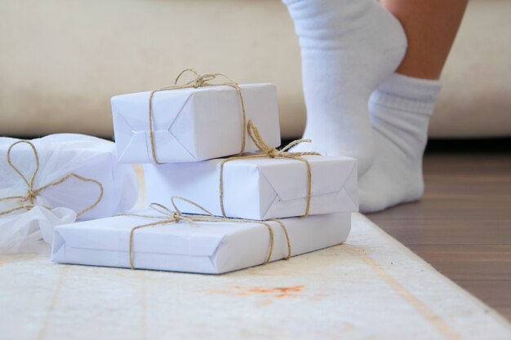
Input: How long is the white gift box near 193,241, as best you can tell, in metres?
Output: roughly 0.24 m
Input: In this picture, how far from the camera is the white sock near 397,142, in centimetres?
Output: roughly 137 cm
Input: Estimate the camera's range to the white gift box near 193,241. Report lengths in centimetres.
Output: roughly 95 cm
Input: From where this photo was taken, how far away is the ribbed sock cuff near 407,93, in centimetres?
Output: roughly 136 cm
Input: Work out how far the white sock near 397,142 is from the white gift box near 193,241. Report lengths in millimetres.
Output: roughly 479 mm
